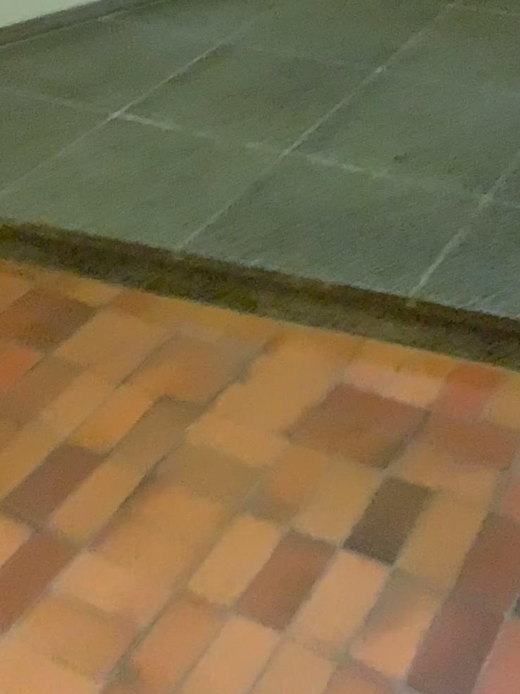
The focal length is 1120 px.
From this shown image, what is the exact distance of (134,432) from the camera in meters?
2.29

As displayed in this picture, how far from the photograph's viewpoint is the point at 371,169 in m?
2.77

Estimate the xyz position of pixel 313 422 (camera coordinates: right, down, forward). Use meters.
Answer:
(0.11, 0.15, 2.28)

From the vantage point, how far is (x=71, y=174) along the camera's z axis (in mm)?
2815

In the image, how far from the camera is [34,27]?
3580 mm

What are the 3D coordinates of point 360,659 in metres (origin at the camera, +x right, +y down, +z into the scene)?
(0.16, 0.49, 1.83)

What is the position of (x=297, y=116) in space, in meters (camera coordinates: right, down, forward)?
(0.10, -0.63, 3.03)

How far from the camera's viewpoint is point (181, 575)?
1.99 meters

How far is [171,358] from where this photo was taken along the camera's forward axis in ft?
8.11

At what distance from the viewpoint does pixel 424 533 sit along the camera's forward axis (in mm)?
2036

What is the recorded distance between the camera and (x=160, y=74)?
3287 mm

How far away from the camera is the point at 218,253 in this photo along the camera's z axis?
8.28ft
